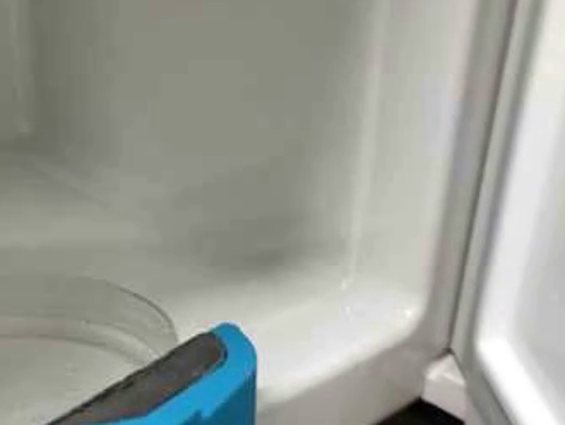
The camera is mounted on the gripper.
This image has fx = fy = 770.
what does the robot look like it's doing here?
it seems to be reaching into an open microwave, maybe to put something in or take something out.
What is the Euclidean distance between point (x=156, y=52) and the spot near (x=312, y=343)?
About 137 millimetres, straight-line.
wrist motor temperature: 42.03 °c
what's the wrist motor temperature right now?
the wrist motor is at 42.03 °c.
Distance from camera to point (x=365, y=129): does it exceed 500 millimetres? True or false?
False.
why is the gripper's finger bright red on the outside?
it's not red, the outside of the finger is bright blue with a dark grey pad.
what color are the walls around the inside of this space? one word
white
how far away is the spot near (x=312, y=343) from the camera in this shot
230 millimetres from the camera.
